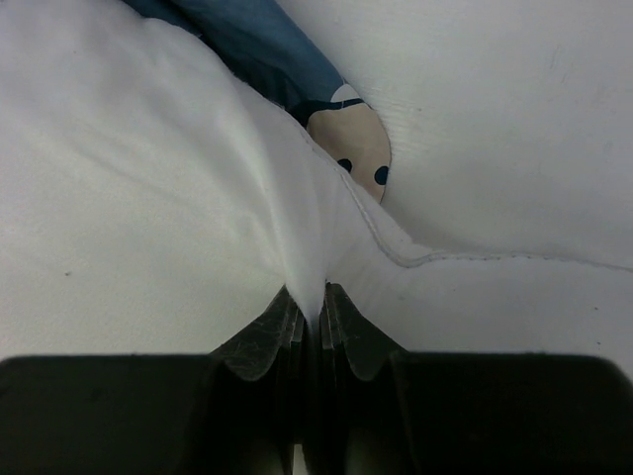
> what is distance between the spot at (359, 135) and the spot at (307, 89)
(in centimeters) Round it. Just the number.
4
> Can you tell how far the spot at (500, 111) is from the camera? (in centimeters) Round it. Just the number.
24
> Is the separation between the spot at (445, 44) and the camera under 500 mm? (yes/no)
yes
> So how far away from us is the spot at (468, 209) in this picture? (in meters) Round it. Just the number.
0.25
